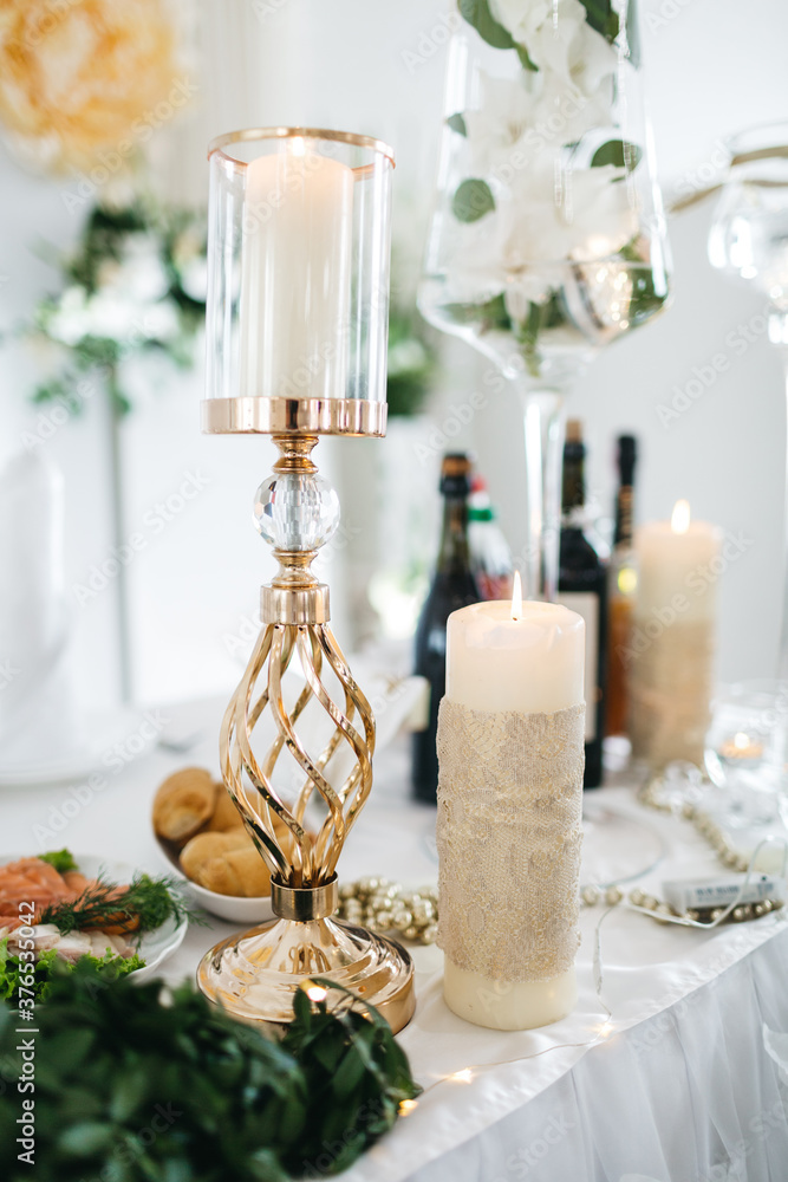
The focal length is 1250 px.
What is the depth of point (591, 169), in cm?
73.1
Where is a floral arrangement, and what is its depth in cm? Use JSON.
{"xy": [124, 297], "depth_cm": 221.9}
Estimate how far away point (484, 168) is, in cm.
74.8
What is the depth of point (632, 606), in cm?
95.9
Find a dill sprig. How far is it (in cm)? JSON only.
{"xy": [121, 906], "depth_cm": 63.7}
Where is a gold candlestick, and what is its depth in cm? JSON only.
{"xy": [297, 618], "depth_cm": 59.4}
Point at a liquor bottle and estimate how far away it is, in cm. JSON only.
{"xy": [583, 596], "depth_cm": 91.3}
